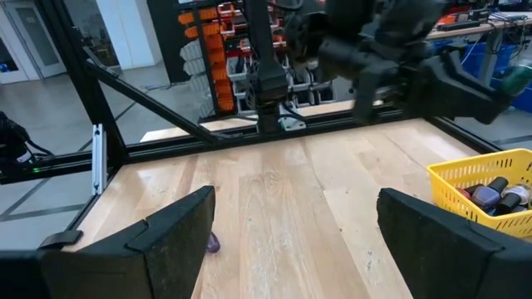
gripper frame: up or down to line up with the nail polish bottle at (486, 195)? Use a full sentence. To aim directly at the nail polish bottle at (486, 195), the end effector must shift, in its own frame, down.
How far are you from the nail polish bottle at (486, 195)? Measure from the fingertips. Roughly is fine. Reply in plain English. Straight-line range from the fingertips to the nail polish bottle at (486, 195): 360 millimetres.
